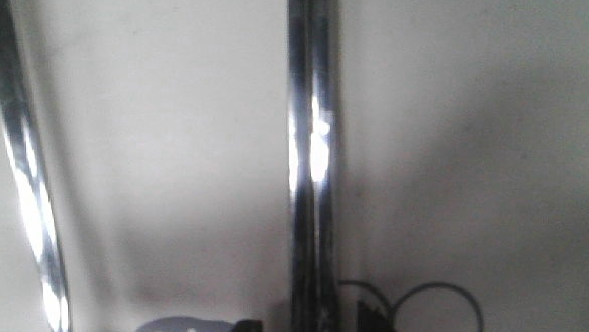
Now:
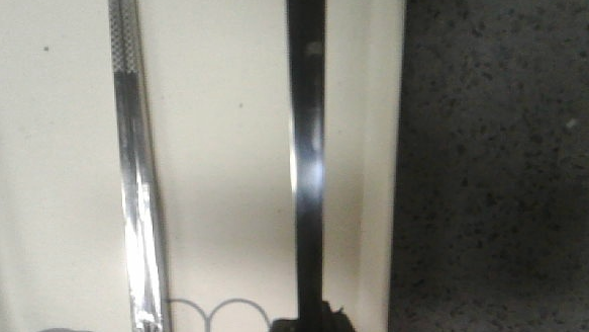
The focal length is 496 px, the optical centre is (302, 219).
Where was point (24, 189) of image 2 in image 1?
[132, 116]
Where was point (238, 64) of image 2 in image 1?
out of view
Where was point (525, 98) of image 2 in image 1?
out of view
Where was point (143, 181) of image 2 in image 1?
[316, 106]
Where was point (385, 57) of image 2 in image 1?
out of view
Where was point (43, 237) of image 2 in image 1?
[161, 189]
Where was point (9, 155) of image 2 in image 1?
[108, 61]
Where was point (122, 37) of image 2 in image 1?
out of view
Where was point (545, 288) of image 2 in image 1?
out of view
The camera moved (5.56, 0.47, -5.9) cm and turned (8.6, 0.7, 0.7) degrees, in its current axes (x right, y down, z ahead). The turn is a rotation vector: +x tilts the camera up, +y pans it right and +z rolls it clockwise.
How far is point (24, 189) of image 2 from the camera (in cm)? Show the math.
In image 1: (132, 116)
Lens distortion: small
With the camera's turn undone = (132, 116) rotated by (-8.6, -0.7, -0.7) degrees = (128, 194)
Parallax in x = 128 - 24 = 104 px
Pixels from centre = 128 - 302 = -174 px
Depth = (focal length * move right - pixels from centre * move ahead) / parallax = (496 * 5.56 - (-174) * (-5.9)) / 104 = (2757.76 - 1026.6) / 104 = 1731.16 / 104 = 16.6 cm
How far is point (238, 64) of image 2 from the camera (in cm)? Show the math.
In image 1: out of view, so can't triangulate
Depth ~ 16.3 cm
